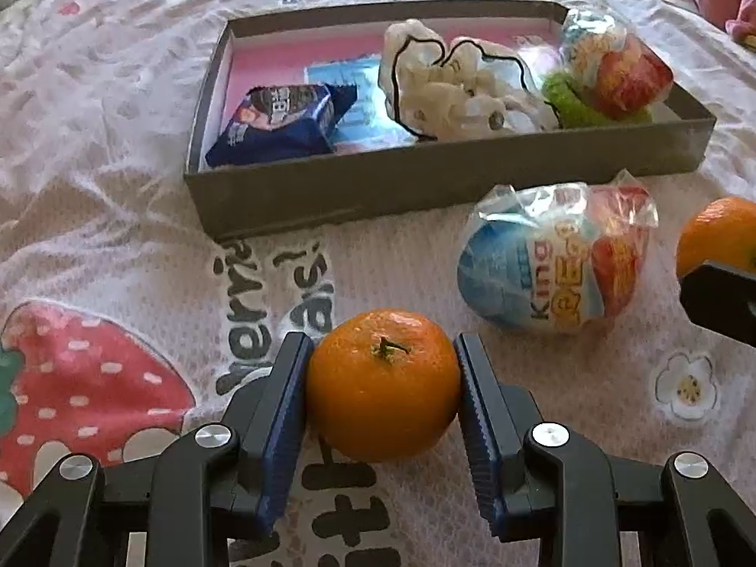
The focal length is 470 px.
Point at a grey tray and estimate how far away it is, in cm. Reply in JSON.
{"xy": [449, 182], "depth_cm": 21.8}
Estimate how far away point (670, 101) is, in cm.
27.6
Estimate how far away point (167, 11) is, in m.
0.433
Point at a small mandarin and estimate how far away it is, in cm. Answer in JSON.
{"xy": [384, 384], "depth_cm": 9.5}
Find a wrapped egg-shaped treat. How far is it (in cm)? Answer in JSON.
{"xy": [556, 262], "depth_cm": 14.0}
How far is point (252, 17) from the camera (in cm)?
35.7
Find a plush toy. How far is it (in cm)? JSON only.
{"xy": [456, 90], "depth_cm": 21.9}
